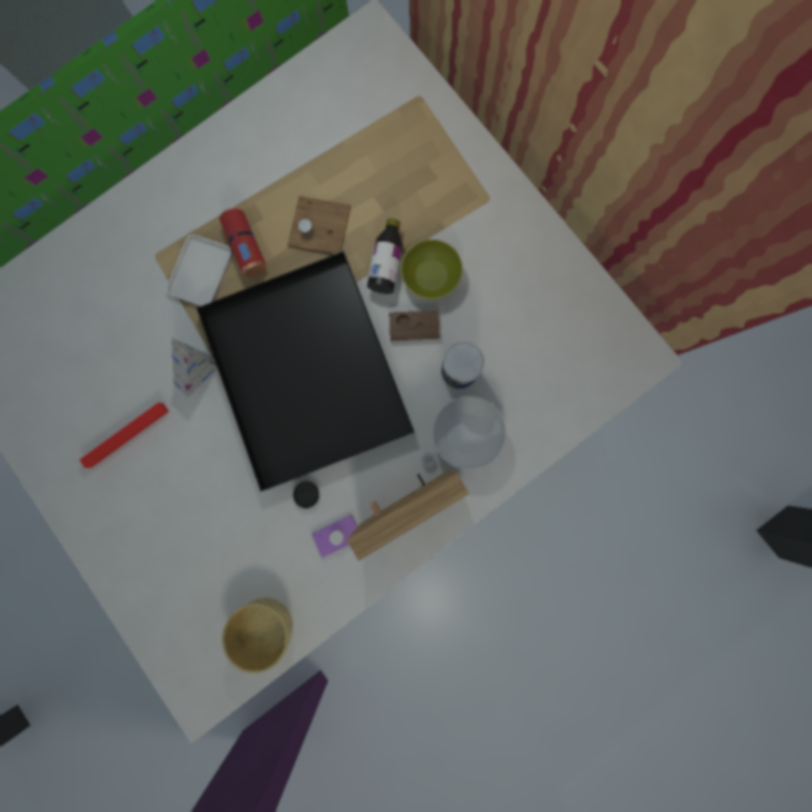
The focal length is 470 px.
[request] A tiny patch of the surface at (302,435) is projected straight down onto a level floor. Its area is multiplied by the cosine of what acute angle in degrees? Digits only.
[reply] 0
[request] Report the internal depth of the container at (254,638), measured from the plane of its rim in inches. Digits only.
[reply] 2.2
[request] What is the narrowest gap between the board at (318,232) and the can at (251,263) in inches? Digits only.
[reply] 2.2
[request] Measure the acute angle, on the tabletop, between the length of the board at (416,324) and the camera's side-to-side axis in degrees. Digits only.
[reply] 2
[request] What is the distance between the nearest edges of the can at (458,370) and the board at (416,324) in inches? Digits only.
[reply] 1.6
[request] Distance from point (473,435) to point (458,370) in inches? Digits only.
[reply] 6.3
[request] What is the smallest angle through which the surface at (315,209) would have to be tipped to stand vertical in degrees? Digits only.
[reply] 88
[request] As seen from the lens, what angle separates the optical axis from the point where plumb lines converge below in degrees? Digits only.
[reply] 6
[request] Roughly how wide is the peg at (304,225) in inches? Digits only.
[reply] 1.0
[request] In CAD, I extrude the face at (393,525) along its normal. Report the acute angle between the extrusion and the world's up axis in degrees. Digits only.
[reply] 0
